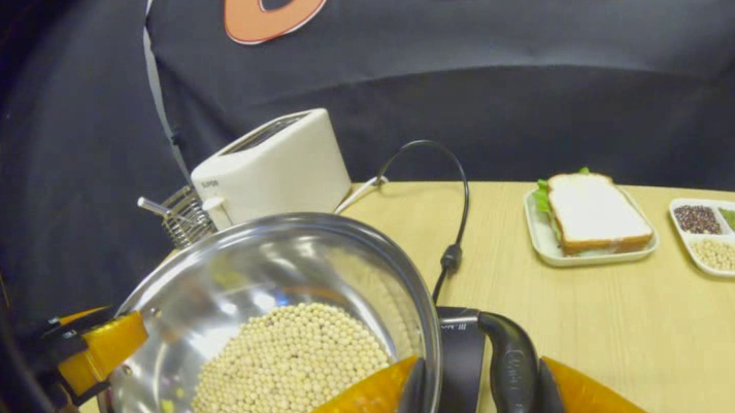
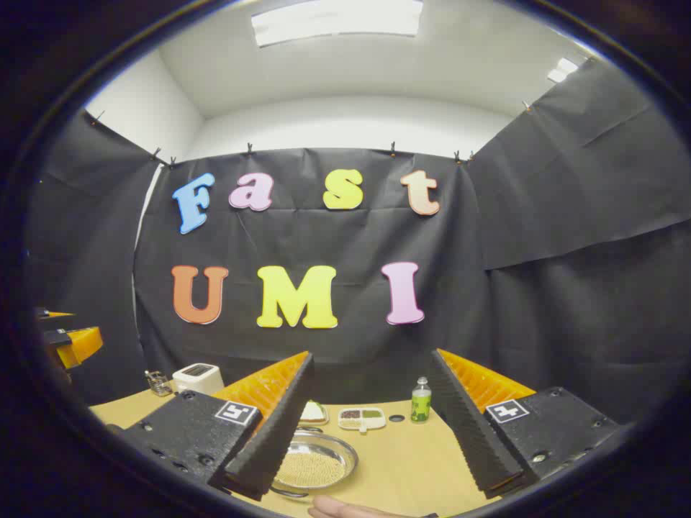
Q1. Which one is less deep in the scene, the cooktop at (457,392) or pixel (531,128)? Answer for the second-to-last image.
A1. The cooktop at (457,392).

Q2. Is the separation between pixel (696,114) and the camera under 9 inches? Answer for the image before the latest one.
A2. No.

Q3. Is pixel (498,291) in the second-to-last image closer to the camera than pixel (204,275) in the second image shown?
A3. Yes.

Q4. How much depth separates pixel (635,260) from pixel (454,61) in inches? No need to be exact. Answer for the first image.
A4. Approx. 11 inches.

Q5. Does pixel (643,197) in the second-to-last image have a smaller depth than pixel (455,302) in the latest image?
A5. Yes.

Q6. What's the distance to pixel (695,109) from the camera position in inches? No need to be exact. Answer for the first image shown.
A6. Approx. 14 inches.

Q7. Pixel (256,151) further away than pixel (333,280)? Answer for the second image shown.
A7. Yes.

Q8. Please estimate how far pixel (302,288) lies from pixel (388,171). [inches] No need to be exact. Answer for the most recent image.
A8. Approx. 34 inches.

